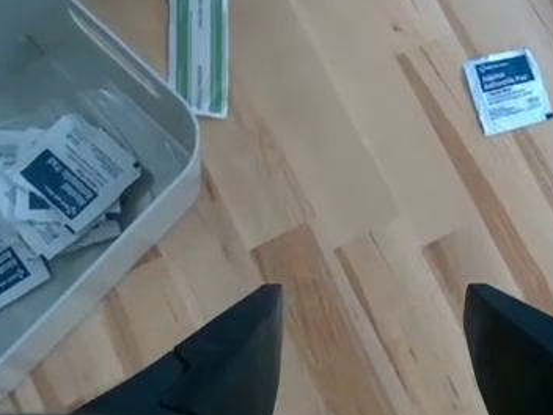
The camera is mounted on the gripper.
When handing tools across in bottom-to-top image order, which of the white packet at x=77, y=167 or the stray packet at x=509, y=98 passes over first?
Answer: the white packet
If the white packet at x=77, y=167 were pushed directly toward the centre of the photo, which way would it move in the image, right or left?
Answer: right
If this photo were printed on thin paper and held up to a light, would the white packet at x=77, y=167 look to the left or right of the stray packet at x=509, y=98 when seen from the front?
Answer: left
